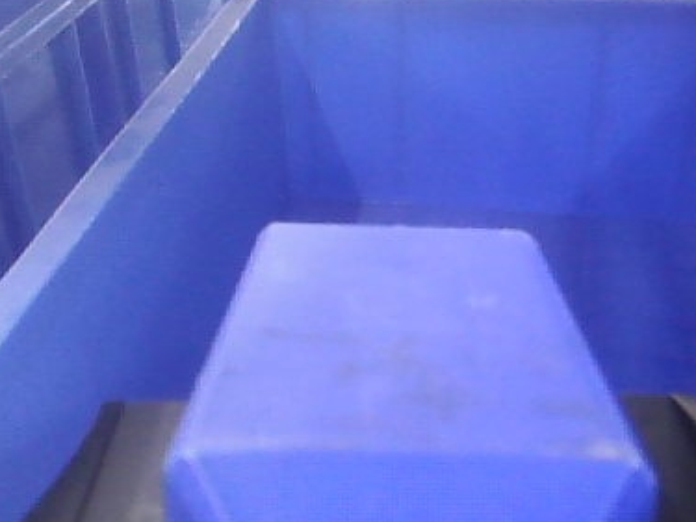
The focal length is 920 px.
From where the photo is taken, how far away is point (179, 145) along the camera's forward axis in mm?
479

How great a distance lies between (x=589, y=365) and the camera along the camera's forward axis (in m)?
0.086

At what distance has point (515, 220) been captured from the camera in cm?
67.4

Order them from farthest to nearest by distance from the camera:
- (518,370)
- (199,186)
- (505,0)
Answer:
(505,0)
(199,186)
(518,370)

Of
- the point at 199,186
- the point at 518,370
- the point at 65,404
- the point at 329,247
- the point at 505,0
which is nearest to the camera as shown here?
the point at 518,370

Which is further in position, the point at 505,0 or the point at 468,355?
the point at 505,0

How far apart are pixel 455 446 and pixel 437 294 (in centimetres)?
2.6

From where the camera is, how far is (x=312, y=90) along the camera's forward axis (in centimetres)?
65.8

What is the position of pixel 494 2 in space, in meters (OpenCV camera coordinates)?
(0.099, -0.174, 0.608)

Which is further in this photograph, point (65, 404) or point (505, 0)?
point (505, 0)

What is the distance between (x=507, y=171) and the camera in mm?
670

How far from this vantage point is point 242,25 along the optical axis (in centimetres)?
56.9

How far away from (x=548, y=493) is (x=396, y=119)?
60.3 centimetres

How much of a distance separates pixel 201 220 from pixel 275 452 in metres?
0.453

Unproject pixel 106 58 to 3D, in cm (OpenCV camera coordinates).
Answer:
(-17.7, -14.9, 68.1)

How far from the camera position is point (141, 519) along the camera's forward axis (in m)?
0.085

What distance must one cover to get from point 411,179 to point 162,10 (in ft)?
0.929

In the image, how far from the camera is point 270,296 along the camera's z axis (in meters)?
0.098

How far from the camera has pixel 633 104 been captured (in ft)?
2.065

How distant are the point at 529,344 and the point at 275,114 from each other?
57.5 cm

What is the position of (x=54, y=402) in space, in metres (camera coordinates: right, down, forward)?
(-0.113, 0.054, 0.369)

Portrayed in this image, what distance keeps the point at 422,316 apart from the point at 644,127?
1.932ft

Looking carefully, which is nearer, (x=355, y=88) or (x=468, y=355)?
(x=468, y=355)
